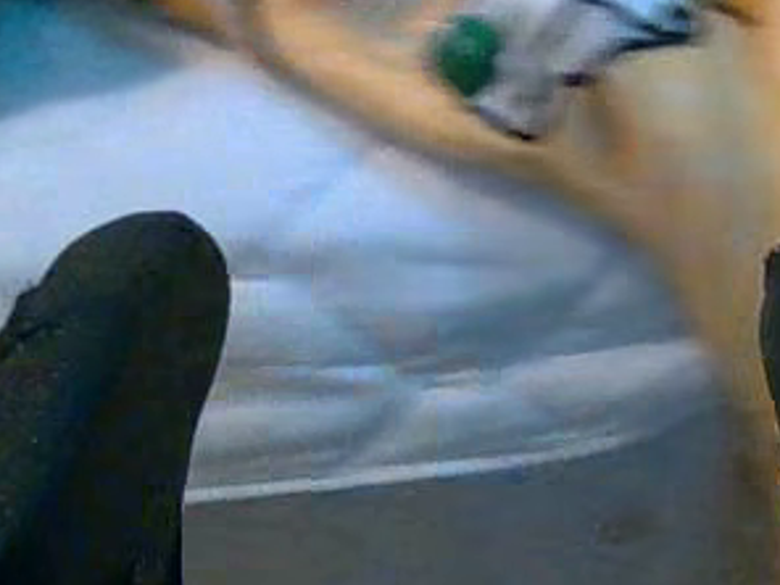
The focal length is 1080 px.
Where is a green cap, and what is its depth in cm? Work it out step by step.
Pixel: (467, 46)
Opposite edges: (444, 77), (494, 27)
Apparent size = √((494 - 444)² + (77 - 27)²) = 71 px
Physical size ≈ 2.8 cm
Distance = focal length × physical size / apparent size = 1080 × 2.8 / 71 = 42.6 cm
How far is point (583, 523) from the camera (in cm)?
49.6
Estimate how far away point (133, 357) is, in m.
0.075
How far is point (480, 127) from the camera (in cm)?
41.2
